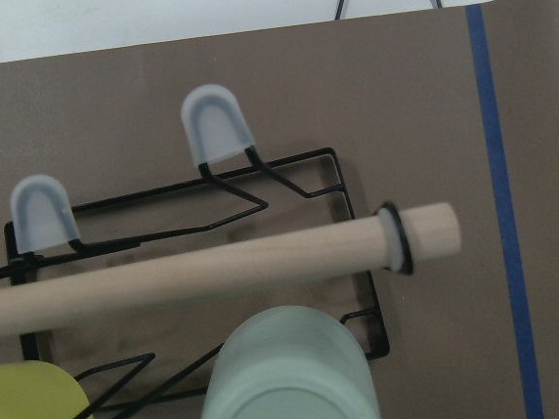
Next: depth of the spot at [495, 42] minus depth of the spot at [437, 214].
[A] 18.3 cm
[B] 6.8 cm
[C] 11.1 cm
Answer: [A]
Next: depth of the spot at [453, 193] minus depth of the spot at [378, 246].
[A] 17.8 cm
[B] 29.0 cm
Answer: [A]
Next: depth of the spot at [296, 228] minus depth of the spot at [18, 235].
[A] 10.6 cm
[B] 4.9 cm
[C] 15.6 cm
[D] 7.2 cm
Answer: [C]
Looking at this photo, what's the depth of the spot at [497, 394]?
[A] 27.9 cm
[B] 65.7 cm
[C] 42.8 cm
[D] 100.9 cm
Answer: [A]
